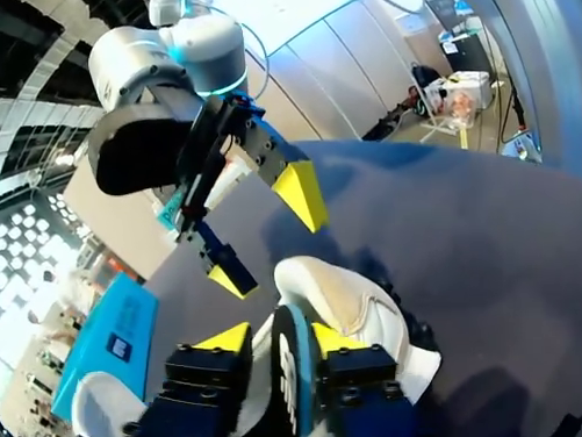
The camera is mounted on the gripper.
(1) Which lies at a shorter distance from the camera: the spot at pixel x=453, y=90 or the spot at pixel x=354, y=316?
Solution: The spot at pixel x=354, y=316.
(2) Find the distance between the spot at pixel x=292, y=228 and the camera.
Solution: 15.8 inches.
(3) what is distance of the spot at pixel x=360, y=109 to the camera
Solution: 85.3 inches.
(4) i need the depth for the spot at pixel x=213, y=227
Solution: 28.6 inches.
(5) In terms of distance to the camera, which is greater: the spot at pixel x=144, y=243 or the spot at pixel x=221, y=48?
Solution: The spot at pixel x=144, y=243.
